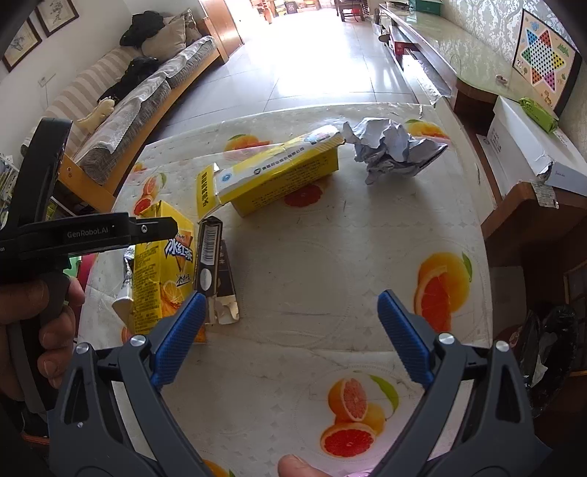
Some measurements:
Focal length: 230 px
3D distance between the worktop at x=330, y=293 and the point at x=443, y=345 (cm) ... 11.5
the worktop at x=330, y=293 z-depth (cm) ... 17.3
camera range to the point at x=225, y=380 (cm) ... 15.7
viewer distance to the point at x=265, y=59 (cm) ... 152.7
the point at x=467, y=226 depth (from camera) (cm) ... 16.2
